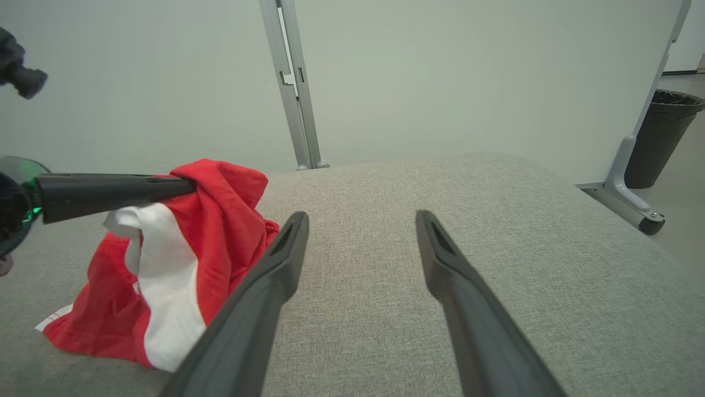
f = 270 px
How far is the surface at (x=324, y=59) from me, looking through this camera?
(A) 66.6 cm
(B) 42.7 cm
(A)

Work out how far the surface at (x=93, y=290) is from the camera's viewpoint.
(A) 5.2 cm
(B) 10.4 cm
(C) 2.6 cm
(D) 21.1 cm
(D)

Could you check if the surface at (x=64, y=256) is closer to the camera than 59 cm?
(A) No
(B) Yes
(B)

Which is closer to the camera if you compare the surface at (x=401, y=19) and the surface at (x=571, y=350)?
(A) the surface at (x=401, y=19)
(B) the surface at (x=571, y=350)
(B)

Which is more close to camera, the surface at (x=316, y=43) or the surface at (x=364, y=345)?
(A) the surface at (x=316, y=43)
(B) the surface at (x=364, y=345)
(B)

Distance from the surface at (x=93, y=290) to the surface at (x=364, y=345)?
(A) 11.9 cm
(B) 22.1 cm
(B)

